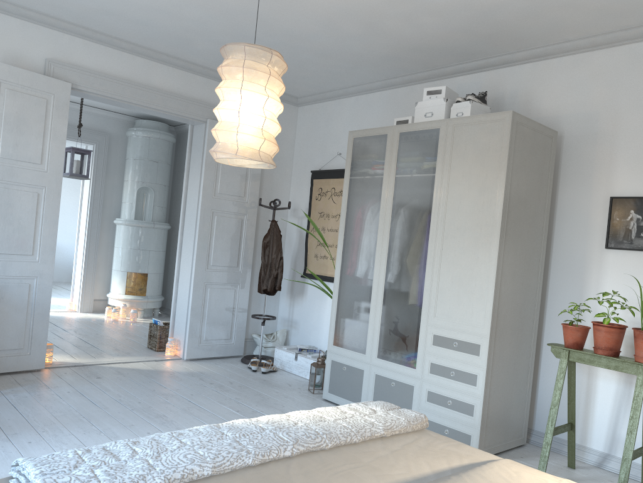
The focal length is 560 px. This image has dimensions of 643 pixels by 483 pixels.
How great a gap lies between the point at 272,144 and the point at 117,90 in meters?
2.82

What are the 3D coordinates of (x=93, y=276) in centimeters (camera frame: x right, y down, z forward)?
(-318, 34, 777)

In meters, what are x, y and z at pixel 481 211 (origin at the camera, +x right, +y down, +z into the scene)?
(1.02, -0.25, 3.54)

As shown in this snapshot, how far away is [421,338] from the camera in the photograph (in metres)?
3.82

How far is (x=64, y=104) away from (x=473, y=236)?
3.36m

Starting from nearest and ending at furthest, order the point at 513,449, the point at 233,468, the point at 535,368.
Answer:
the point at 233,468 → the point at 513,449 → the point at 535,368

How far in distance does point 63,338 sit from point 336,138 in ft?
11.6

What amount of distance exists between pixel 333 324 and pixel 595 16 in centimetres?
279

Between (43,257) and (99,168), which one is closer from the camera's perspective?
(43,257)

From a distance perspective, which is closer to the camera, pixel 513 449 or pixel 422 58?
pixel 513 449

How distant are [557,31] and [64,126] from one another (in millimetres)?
3768

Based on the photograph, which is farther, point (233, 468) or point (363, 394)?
point (363, 394)

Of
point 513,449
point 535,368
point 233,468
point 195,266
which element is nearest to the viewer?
point 233,468

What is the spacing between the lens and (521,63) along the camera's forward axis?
13.8ft

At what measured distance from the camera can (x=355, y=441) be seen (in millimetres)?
1921

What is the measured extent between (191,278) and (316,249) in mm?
1291

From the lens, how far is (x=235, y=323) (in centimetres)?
573

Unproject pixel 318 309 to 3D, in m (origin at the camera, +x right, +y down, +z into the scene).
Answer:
(-0.04, 0.60, 5.72)

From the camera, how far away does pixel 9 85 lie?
4.17 meters

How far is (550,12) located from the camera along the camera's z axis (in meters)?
3.47

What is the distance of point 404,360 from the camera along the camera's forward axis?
19.3 ft

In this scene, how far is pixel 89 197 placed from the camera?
7.69 metres

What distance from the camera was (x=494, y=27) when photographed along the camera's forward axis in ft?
12.4
